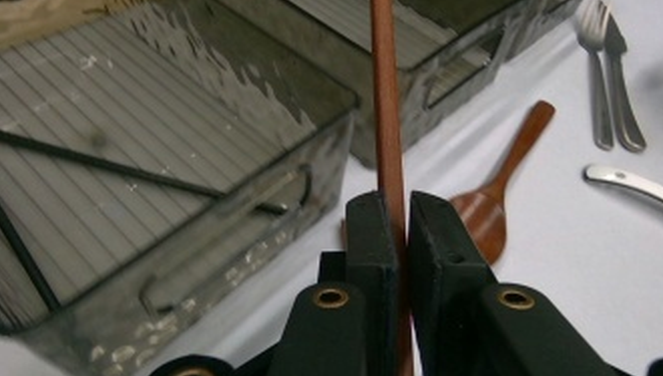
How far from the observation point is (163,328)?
18.4 centimetres

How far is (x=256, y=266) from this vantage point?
218 millimetres

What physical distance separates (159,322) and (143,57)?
20.9 centimetres

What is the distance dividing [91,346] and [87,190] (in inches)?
4.57

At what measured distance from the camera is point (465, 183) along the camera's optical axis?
0.272m

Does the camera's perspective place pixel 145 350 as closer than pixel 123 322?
No

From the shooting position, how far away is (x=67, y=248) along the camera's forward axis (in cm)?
22.1

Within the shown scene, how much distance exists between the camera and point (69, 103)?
281 millimetres

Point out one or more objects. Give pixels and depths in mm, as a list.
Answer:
- brown chopstick [386,111]: 141 mm

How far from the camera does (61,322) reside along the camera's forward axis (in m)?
0.132

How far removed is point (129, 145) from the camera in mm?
264

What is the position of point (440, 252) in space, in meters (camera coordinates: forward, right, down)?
(0.078, 0.020, 0.012)

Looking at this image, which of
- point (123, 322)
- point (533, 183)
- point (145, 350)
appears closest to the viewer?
point (123, 322)

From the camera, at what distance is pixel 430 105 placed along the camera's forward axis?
0.272 meters

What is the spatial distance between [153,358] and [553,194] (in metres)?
0.247

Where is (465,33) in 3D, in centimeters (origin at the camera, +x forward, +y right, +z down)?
(23.8, 7.4, -8.5)

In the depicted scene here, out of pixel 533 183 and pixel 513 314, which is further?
pixel 533 183

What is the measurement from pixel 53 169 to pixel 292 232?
139 mm
